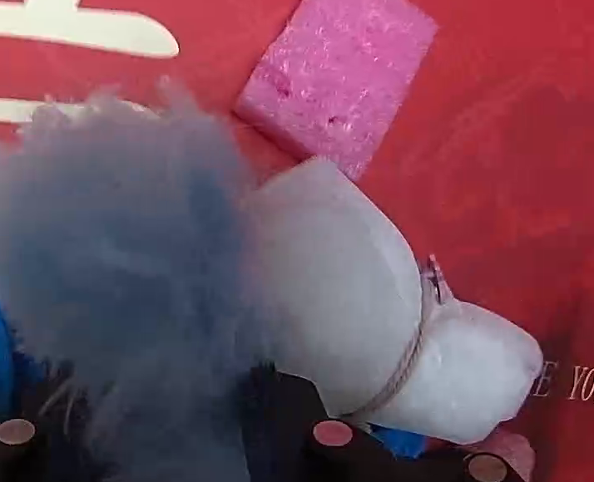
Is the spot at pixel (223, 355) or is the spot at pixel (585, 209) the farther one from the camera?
The spot at pixel (585, 209)
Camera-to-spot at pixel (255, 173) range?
Roughly 17 cm
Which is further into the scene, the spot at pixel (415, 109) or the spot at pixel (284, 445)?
The spot at pixel (415, 109)
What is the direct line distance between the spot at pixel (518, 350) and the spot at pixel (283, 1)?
Roughly 14 cm
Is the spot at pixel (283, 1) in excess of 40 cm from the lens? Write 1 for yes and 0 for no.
0
